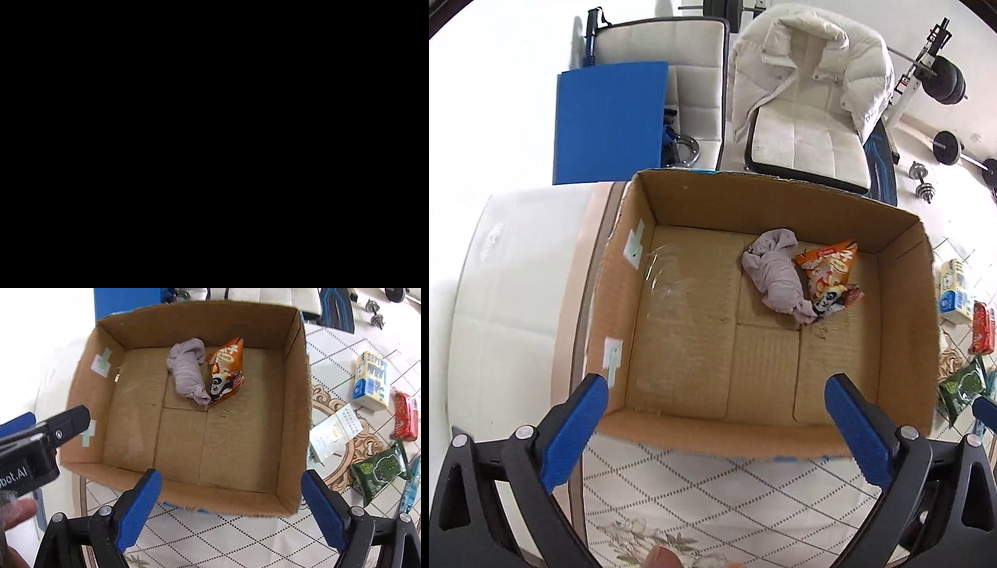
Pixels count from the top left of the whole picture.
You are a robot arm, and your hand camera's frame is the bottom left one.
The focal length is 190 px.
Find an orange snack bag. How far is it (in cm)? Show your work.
Pixel: (227, 367)
Edges: (210, 371), (242, 370)
Apparent size = sqrt((242 - 210)**2 + (371 - 370)**2) = 32 px
True size ~ 4.6 cm
Distance from the camera = focal length * true size / apparent size = 190 * 4.6 / 32 = 27.3 cm
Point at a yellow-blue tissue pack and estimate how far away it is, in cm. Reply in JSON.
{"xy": [372, 381], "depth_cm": 24.8}
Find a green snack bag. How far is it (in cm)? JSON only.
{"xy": [381, 467], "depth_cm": 23.7}
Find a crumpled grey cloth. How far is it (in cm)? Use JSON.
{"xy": [187, 372], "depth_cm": 27.0}
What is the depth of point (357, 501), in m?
0.26
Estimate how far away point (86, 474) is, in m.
0.20
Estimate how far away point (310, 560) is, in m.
0.25
